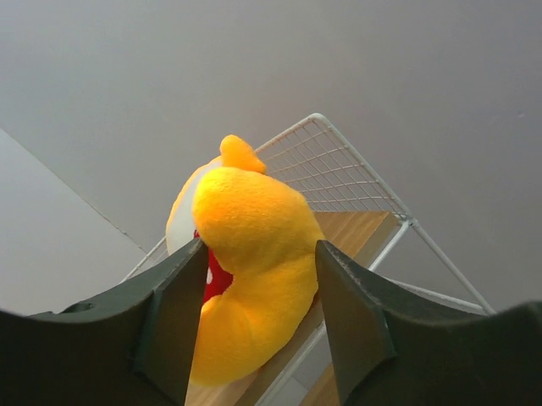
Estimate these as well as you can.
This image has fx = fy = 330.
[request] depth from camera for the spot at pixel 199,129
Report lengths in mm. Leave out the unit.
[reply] 382
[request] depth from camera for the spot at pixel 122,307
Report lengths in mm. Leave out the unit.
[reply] 73
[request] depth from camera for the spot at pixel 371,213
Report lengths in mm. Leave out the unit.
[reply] 196
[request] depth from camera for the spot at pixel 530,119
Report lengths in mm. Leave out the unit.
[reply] 280
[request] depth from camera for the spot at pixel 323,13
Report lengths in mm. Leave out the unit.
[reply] 290
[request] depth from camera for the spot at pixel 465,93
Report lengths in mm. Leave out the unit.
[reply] 287
